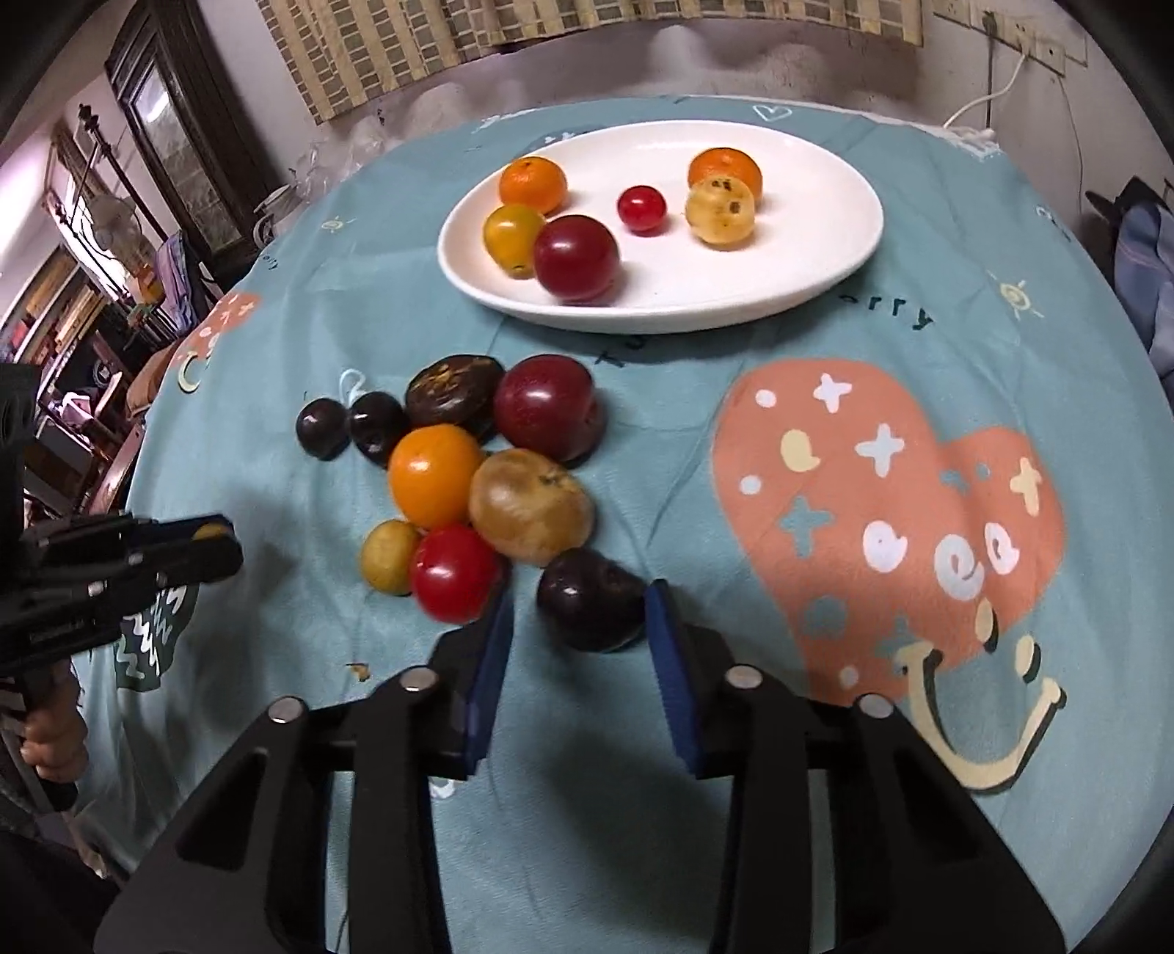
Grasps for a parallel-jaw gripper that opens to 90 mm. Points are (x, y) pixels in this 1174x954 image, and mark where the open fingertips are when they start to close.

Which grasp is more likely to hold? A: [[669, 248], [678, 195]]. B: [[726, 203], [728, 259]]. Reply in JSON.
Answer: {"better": "B", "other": "slips"}

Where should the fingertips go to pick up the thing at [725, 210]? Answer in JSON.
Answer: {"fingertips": [[667, 242], [772, 215]]}

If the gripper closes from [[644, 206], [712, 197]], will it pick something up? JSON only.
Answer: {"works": false, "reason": "finger_hits_object"}

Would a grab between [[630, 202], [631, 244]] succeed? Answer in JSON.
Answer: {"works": true}

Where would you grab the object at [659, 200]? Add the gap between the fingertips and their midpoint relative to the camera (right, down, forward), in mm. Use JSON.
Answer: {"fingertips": [[607, 219], [678, 209]], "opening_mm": 42, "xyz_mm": [35, -154, 228]}

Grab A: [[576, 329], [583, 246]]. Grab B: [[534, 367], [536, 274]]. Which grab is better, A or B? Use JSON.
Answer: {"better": "A", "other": "slips"}

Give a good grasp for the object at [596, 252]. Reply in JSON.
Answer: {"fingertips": [[532, 283], [639, 273]]}

